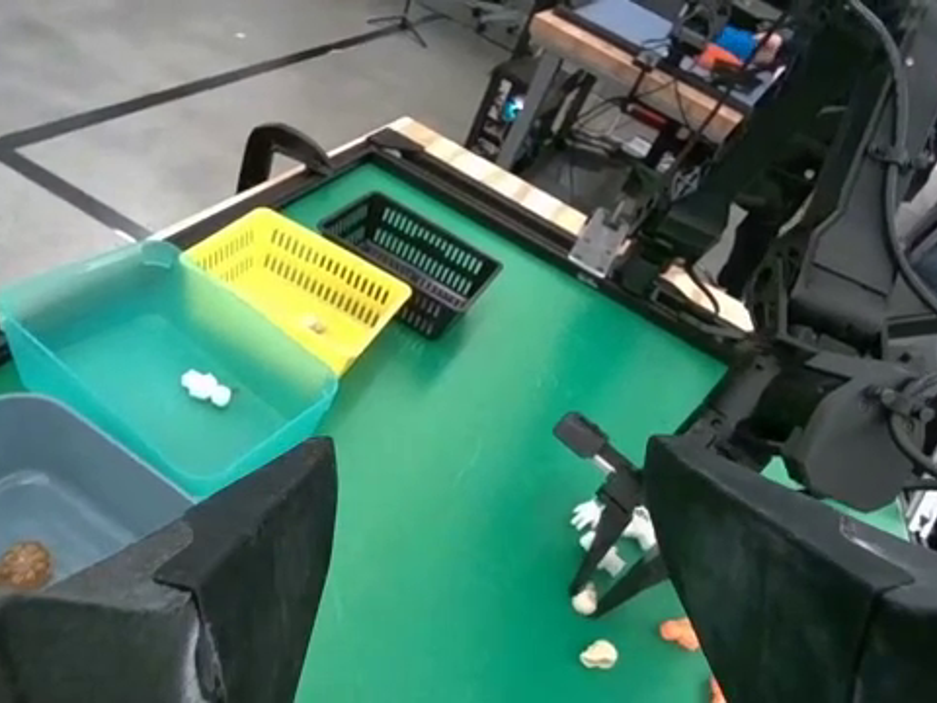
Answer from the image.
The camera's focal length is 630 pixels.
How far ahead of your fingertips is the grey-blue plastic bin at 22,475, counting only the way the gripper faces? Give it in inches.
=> 8.7 in
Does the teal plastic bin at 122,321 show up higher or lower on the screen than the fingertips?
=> higher
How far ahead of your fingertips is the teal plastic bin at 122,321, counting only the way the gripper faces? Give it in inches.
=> 14.1 in
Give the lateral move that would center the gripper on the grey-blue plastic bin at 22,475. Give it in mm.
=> left by 248 mm
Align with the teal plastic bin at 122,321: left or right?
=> left
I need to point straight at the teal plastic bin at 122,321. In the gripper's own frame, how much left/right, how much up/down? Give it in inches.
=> left by 9.7 in / down by 3.2 in
